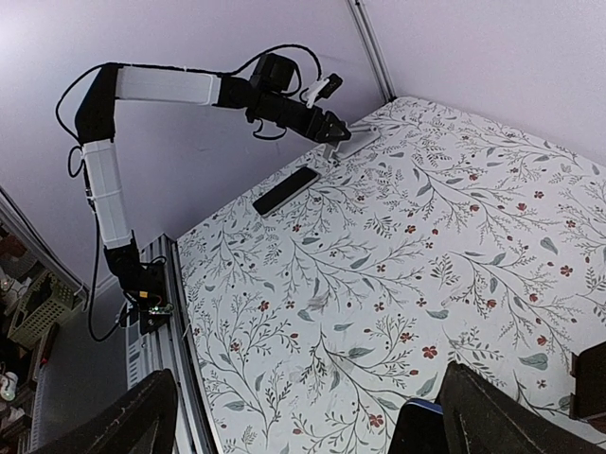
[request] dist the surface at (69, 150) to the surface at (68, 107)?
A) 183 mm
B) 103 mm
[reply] B
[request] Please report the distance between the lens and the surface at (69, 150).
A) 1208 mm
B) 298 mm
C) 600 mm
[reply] C
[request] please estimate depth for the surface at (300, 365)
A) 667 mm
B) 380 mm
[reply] B
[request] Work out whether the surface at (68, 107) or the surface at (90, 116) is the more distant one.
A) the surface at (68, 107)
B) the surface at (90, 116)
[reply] A
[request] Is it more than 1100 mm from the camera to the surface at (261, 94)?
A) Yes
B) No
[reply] B
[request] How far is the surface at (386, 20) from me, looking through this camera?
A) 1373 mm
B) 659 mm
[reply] B
